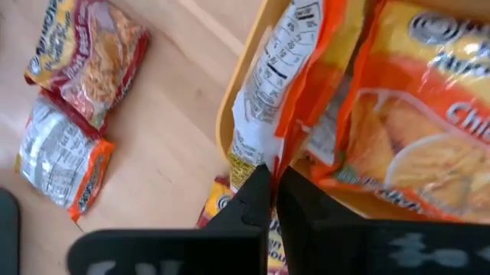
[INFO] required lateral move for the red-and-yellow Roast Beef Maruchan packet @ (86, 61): left
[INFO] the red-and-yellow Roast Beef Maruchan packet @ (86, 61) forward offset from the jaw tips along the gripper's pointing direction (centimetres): 16.5
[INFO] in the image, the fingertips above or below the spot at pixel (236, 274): above
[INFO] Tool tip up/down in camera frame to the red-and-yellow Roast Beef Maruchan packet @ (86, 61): up
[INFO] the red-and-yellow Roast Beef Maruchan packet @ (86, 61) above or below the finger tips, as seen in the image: above
